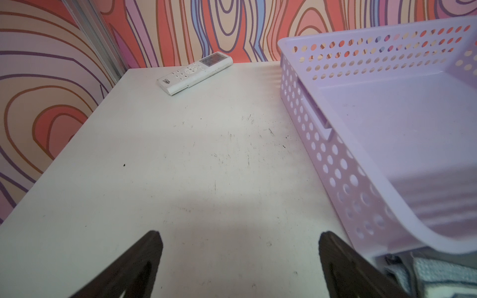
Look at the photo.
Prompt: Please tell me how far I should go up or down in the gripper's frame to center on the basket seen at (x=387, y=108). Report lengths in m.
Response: Up: 0.022 m

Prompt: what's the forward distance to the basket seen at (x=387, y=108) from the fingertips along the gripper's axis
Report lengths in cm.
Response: 19.3 cm

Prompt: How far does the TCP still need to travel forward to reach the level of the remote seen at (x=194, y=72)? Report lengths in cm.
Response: 29.9 cm

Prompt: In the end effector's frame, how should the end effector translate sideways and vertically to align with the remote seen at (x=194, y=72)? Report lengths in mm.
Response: Left: 87 mm; up: 62 mm

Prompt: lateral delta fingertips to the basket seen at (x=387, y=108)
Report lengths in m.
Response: Right: 0.231 m

